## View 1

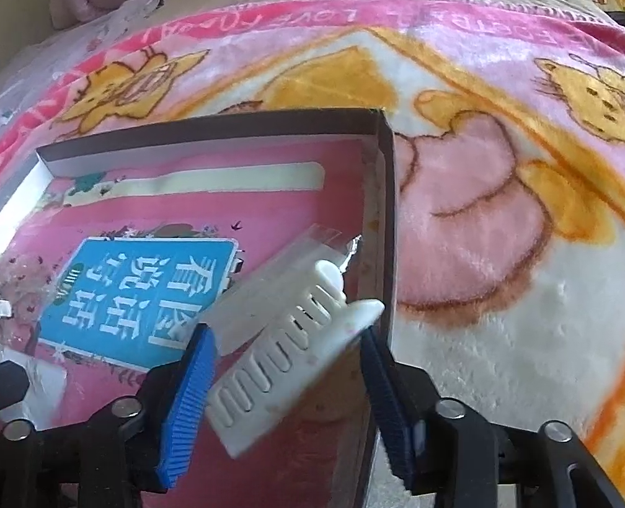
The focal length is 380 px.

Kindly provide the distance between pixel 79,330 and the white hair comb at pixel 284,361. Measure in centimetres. ~13.7 cm.
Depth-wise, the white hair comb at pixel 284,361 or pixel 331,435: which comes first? The white hair comb at pixel 284,361.
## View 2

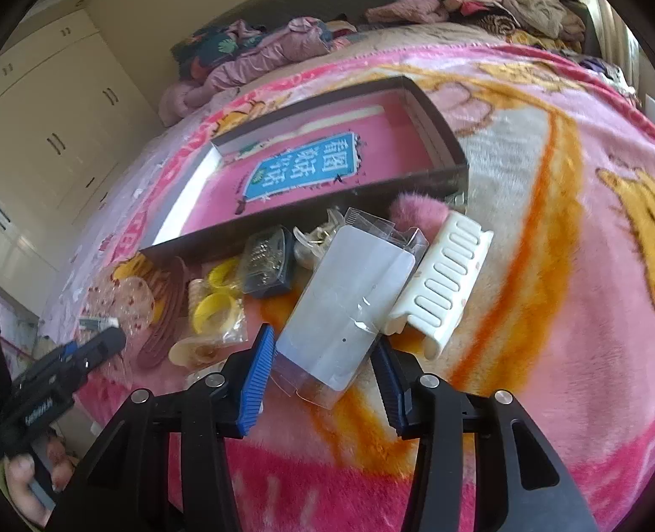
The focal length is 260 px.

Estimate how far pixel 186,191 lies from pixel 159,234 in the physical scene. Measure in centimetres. ~7.8 cm.
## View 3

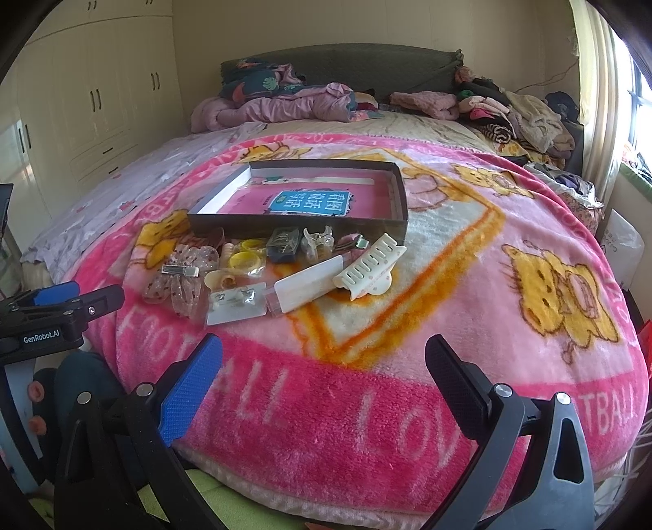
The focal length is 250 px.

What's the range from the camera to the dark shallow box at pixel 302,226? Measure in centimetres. ~29.5 cm.
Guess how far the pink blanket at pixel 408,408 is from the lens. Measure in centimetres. ~16.0 cm.
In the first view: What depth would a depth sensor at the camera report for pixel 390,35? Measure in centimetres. ~37.7 cm.
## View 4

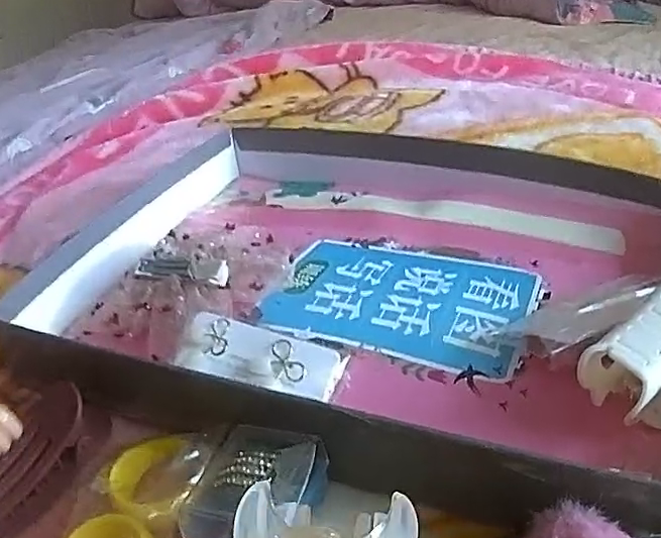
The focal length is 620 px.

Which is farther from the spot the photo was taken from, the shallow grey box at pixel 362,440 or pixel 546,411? Pixel 546,411.
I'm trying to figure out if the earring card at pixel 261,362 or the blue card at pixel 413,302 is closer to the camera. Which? The earring card.
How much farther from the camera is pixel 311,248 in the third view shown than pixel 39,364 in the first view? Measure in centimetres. 11.0 cm.
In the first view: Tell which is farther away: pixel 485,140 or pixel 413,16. Pixel 413,16.
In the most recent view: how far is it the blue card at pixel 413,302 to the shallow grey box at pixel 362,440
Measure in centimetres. ~10.9 cm.
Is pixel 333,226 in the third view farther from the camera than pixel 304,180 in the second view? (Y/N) Y.
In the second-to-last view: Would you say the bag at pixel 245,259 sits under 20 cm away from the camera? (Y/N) N.
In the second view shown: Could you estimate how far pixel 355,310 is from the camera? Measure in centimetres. ~10.6 cm.
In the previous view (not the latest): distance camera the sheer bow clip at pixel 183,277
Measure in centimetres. ~23.8 cm.
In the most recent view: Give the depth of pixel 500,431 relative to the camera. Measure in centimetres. ~21.5 cm.
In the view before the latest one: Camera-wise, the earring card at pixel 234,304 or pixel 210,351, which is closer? Pixel 210,351.
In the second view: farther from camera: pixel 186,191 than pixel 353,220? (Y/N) Y.
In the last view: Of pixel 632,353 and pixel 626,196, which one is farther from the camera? Pixel 626,196.
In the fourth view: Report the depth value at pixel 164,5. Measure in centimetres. ~157.5 cm.
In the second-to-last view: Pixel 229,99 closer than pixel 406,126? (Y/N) N.
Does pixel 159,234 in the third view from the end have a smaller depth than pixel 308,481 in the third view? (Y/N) N.
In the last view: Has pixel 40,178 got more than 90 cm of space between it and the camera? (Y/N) N.
